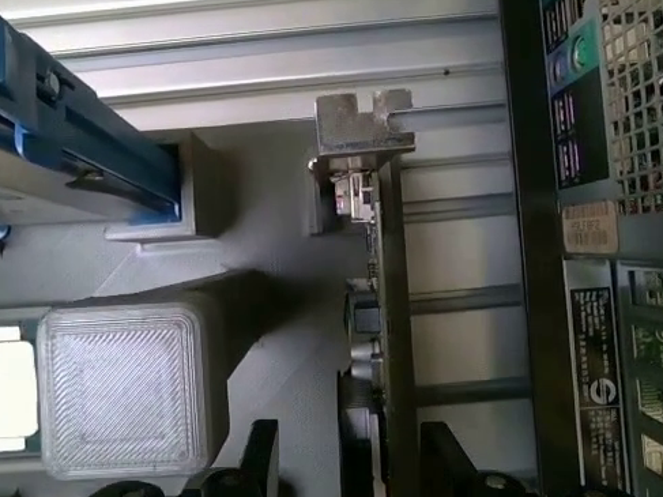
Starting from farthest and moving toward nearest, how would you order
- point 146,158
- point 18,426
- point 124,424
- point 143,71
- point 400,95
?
point 143,71
point 18,426
point 146,158
point 400,95
point 124,424

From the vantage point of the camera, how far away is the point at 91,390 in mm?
84

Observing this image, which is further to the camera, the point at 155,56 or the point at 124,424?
the point at 155,56

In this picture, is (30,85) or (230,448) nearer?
(30,85)

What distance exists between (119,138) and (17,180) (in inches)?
1.05

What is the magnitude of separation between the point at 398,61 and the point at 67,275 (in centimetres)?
16.7

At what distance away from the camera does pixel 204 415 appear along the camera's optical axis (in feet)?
0.277

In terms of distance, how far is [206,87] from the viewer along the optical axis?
22.9 centimetres

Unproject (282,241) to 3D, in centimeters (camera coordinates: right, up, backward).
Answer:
(-2.1, 0.3, -22.4)

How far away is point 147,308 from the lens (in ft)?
0.277

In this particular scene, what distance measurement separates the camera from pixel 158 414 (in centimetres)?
8.3

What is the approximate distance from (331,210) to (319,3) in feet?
0.336

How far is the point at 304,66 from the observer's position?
23.0 centimetres

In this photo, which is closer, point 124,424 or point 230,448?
point 124,424

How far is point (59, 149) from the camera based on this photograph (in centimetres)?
10.4

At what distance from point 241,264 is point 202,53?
0.094m

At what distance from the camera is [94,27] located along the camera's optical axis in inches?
9.00

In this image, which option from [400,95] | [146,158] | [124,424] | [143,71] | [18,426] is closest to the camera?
[124,424]

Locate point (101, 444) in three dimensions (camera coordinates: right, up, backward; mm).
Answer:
(-36, -31, -84)

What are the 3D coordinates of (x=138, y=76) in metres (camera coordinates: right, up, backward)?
(-0.085, 0.075, -0.229)

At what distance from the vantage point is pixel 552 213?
0.212 metres

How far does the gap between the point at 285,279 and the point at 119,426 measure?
5.60 inches

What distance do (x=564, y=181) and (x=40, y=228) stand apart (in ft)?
0.697
